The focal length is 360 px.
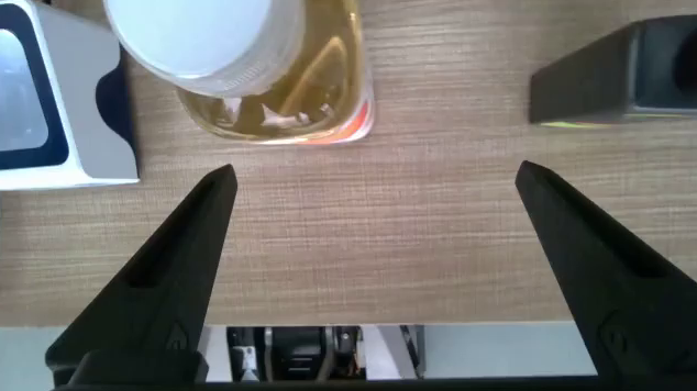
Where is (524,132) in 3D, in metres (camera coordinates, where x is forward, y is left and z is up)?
(0.234, -0.115, 0.041)

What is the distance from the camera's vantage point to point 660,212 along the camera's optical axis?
23.2 cm

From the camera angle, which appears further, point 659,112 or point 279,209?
point 279,209

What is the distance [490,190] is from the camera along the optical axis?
241 mm

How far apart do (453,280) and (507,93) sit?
13.1cm

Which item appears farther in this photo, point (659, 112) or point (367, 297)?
point (367, 297)

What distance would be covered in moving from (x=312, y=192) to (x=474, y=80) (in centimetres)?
13.1

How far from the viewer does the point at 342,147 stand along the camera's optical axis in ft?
0.81

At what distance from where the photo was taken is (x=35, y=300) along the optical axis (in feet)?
0.94

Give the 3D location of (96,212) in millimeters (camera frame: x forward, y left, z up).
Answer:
(273, 195, -13)

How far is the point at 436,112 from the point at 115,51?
22.3 centimetres

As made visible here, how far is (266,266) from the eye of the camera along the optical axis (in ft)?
0.87

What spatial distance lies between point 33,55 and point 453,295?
295 mm

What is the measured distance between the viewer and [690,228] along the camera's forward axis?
0.761ft

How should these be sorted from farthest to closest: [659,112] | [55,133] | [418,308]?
[418,308] → [55,133] → [659,112]

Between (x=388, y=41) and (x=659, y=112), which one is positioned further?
(x=388, y=41)

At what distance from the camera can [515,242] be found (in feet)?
0.80

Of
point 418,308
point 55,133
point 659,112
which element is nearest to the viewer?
point 659,112

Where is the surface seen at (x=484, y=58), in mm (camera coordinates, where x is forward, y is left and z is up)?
(231, -88, 89)

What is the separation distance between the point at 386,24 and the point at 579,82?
0.12 metres

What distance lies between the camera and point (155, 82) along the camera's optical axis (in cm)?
25.5

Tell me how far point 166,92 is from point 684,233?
363mm

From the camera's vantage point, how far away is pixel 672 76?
12.9cm
